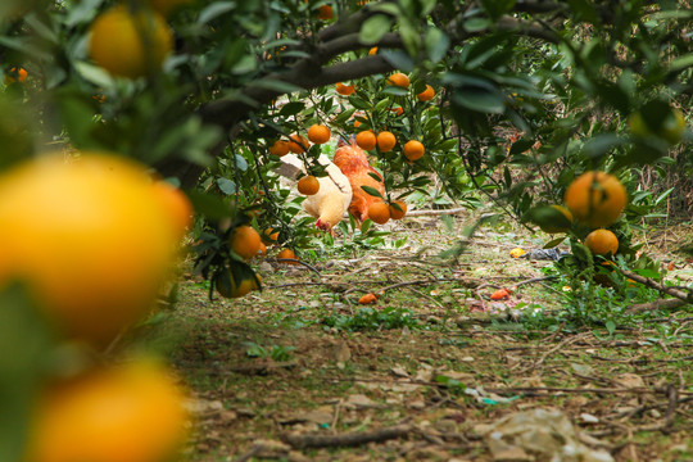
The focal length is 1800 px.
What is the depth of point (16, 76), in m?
4.26
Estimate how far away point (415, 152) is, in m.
4.61
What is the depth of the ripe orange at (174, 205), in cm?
256.0
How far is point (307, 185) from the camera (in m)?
4.69
